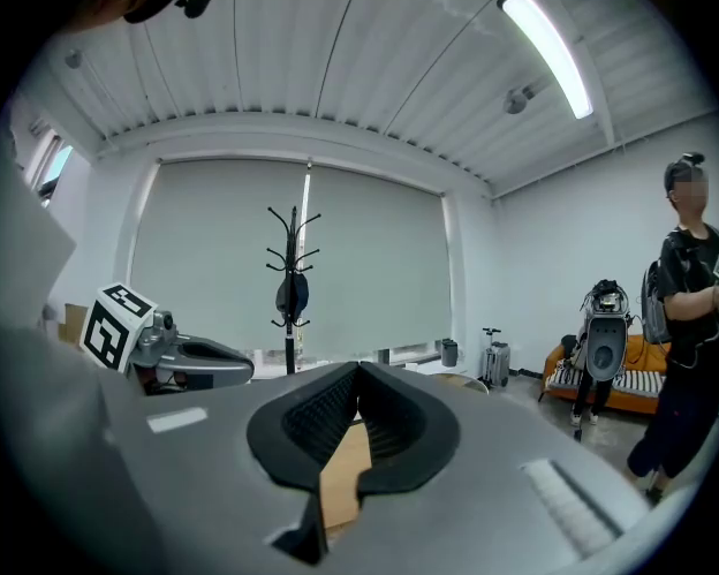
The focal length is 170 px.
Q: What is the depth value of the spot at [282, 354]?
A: The spot at [282, 354] sits about 155 centimetres away.
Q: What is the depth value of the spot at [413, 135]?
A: The spot at [413, 135] sits about 148 centimetres away.
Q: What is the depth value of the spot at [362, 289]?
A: The spot at [362, 289] sits about 165 centimetres away.
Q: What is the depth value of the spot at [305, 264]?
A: The spot at [305, 264] sits about 149 centimetres away.
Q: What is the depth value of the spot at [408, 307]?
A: The spot at [408, 307] sits about 182 centimetres away.
